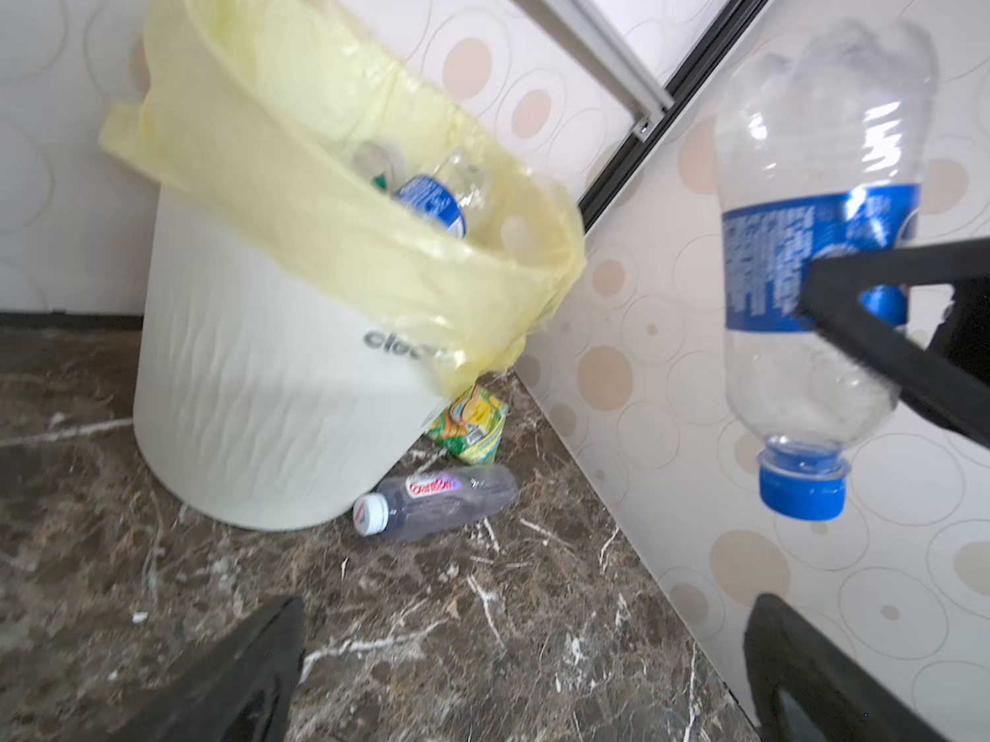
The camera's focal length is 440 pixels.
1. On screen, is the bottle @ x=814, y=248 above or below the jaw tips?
Above
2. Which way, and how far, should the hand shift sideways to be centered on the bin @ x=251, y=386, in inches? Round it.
6 in left
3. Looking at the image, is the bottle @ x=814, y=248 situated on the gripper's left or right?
Right
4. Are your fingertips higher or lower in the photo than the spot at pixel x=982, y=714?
Higher
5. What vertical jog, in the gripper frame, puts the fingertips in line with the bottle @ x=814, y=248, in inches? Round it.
2 in up
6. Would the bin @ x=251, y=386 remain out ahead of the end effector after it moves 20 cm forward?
Nope
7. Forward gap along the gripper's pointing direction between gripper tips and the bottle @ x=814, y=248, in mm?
83 mm
